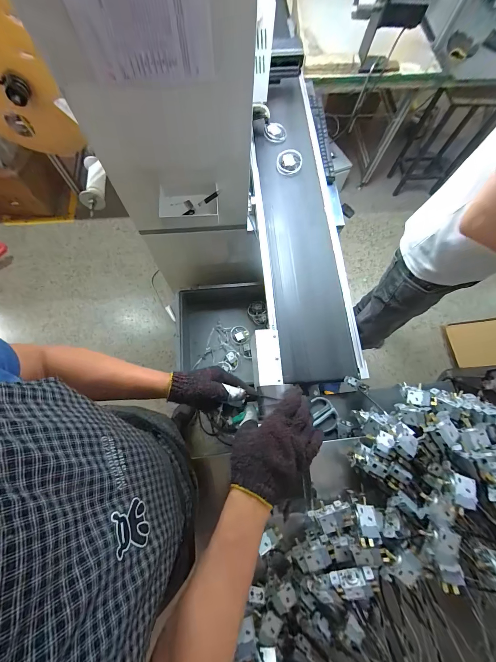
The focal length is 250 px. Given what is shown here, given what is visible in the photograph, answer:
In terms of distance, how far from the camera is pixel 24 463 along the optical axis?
19.9 cm

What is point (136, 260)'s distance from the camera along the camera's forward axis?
1586mm

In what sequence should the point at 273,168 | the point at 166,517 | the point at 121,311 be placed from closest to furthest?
the point at 166,517 → the point at 273,168 → the point at 121,311

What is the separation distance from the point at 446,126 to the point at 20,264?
8.889 feet

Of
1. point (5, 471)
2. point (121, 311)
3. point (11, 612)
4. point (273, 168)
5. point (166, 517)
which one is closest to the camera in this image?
point (11, 612)

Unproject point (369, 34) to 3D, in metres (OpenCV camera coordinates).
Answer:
(0.476, -1.173, 1.045)

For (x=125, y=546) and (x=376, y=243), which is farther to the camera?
(x=376, y=243)

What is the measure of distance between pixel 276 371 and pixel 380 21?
1.431 m

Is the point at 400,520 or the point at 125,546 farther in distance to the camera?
the point at 400,520

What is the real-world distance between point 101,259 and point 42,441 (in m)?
1.634

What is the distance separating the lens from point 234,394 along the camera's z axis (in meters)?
0.462

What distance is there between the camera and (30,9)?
1.214 ft

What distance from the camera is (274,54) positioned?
0.865 m

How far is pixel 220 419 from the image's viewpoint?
52.30 inches

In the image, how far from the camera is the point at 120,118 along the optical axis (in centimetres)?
51.7

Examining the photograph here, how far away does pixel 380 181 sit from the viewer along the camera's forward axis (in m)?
1.931

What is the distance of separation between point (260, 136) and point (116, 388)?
949 millimetres

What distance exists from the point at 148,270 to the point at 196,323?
73.6 cm

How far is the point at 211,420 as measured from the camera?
133.5 cm

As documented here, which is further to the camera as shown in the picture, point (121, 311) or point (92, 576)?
point (121, 311)

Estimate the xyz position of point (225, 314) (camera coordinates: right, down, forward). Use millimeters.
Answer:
(-104, -69, 1107)

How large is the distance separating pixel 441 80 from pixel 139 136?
5.091ft

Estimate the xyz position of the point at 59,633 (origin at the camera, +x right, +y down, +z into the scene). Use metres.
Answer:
(-0.129, 0.207, 0.164)
